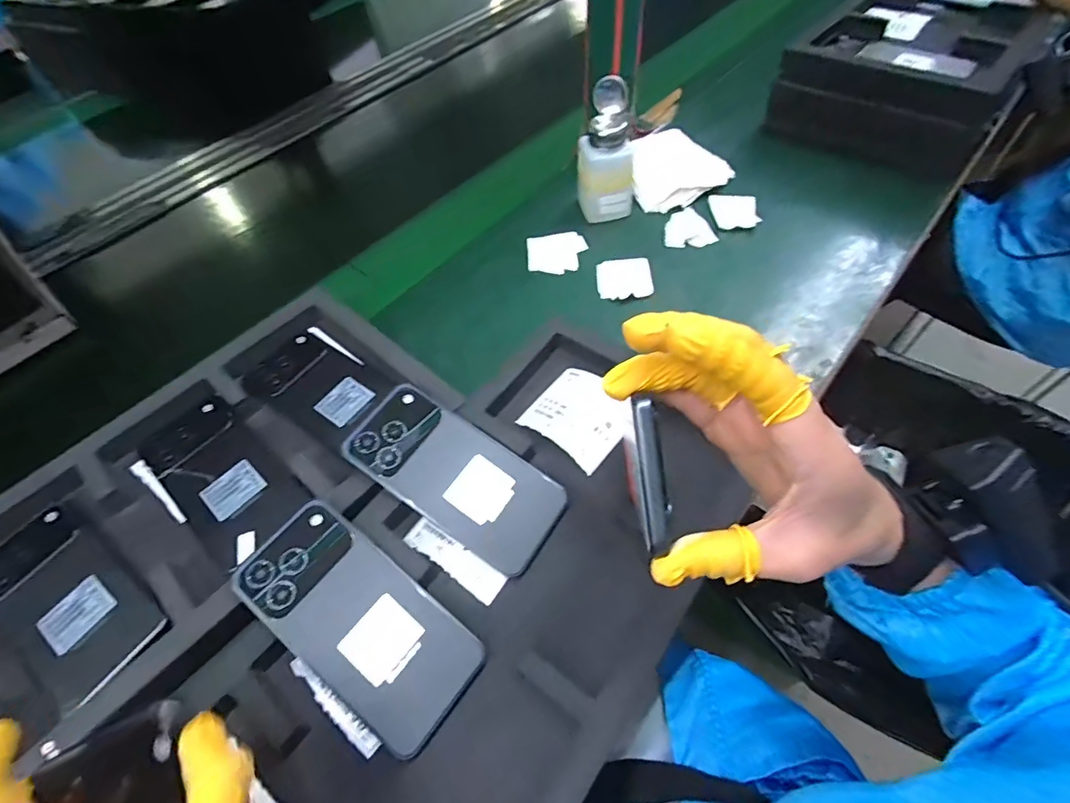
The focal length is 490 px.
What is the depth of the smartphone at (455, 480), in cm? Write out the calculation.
Edges: (369, 413), (546, 540)
Actual size parallel to the image plane: about 16.3 cm
Size in pixels = sqrt((546 - 369)^2 + (540 - 413)^2) = 218 px
Depth = focal length * actual size / size in pixels = 490 * 16.3 / 218 = 36.6 cm
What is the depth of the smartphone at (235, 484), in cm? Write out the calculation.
Edges: (163, 425), (267, 540)
Actual size parallel to the image plane: about 12.6 cm
Size in pixels = sqrt((267 - 163)^2 + (540 - 425)^2) = 155 px
Depth = focal length * actual size / size in pixels = 490 * 12.6 / 155 = 39.8 cm
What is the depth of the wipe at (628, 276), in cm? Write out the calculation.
Edges: (596, 279), (652, 279)
Actual size parallel to the image plane: about 5.9 cm
Size in pixels = 652 - 596 = 56 px
Depth = focal length * actual size / size in pixels = 490 * 5.9 / 56 = 51.6 cm
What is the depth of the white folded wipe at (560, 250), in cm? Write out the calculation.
Edges: (526, 258), (588, 248)
Actual size parallel to the image plane: about 6.9 cm
Size in pixels = sqrt((588 - 526)^2 + (258 - 248)^2) = 63 px
Depth = focal length * actual size / size in pixels = 490 * 6.9 / 63 = 53.7 cm
